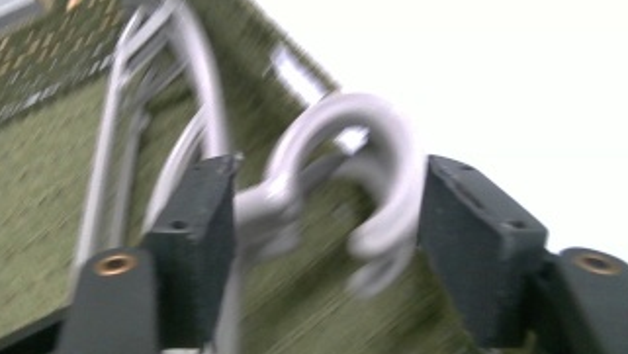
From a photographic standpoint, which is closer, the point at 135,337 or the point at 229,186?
the point at 135,337

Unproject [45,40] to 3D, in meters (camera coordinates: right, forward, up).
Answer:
(-0.194, 0.290, 0.099)

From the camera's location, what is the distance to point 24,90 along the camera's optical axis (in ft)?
0.998

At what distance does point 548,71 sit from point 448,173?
10.96 inches

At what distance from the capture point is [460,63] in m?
0.329

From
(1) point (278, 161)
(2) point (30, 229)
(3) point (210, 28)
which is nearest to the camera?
(1) point (278, 161)

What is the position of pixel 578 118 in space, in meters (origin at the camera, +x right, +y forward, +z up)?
(0.182, 0.303, 0.041)

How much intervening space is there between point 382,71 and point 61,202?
249mm

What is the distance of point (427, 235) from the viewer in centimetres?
10.7

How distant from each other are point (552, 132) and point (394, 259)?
0.207 metres

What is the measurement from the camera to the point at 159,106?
30.9 cm

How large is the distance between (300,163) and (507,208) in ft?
0.303

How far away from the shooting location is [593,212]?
270mm

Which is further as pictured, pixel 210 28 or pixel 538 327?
pixel 210 28

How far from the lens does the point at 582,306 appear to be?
0.063m

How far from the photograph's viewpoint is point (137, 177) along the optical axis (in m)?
0.282

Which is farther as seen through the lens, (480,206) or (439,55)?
(439,55)

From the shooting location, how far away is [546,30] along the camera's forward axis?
1.122 ft

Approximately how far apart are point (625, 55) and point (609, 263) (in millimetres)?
330

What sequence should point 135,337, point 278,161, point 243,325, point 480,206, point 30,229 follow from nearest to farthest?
point 135,337 < point 480,206 < point 278,161 < point 243,325 < point 30,229

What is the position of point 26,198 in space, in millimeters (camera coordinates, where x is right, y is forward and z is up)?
(-197, 277, -15)

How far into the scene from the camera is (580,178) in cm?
28.1

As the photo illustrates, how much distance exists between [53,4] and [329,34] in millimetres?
205
